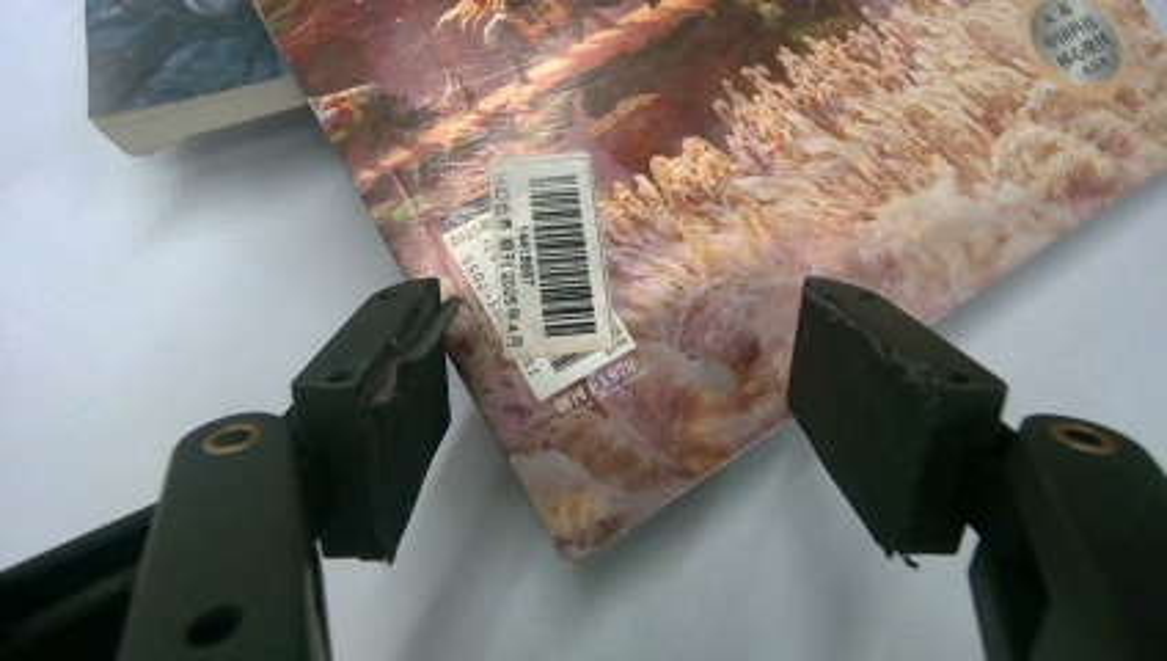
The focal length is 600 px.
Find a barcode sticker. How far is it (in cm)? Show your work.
Pixel: (549, 243)
Endpoints: (495, 261), (602, 251)
Apparent span = √((602 − 495)² + (261 − 251)²) = 107 px
True span ≈ 1.9 cm
Distance from the camera = focal length × true span / apparent span = 600 × 1.9 / 107 = 10.7 cm
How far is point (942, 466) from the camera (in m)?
0.067
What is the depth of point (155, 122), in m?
0.126
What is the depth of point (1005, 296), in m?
0.131
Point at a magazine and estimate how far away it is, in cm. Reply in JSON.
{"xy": [873, 144], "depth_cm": 12.2}
